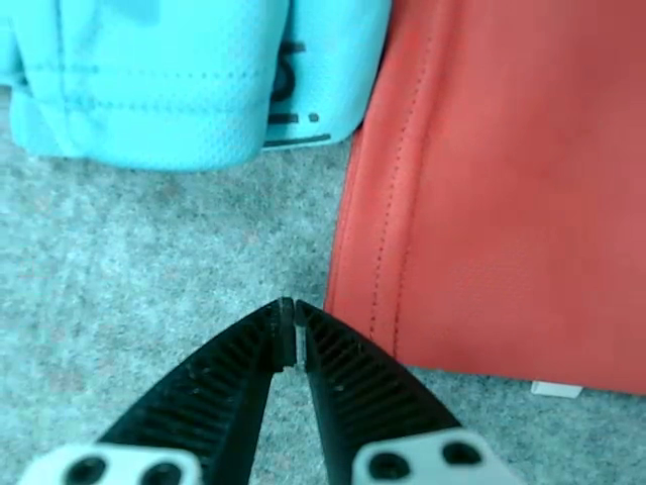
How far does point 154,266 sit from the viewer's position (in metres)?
0.131

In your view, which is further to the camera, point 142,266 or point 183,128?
point 142,266

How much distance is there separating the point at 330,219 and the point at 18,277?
0.296 ft

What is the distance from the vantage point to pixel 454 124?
0.400 feet

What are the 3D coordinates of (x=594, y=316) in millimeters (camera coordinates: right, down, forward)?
(81, 23, 131)

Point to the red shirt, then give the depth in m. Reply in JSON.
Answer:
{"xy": [485, 202], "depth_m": 0.125}

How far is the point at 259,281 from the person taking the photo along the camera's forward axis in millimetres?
132

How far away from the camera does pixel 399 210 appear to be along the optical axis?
0.122 meters

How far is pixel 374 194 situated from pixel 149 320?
0.074 m

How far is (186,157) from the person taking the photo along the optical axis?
9.5 centimetres

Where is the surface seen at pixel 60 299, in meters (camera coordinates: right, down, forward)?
(-0.072, 0.018, 0.132)

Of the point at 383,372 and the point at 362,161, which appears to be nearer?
the point at 383,372

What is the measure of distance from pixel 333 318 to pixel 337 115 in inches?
1.95

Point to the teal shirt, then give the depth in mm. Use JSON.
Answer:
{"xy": [183, 82], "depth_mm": 89}

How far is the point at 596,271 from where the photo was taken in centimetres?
13.0

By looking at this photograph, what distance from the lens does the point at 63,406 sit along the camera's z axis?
0.138 m

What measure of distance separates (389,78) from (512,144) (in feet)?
0.125

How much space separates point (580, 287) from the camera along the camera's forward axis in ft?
0.428

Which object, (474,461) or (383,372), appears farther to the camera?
(383,372)
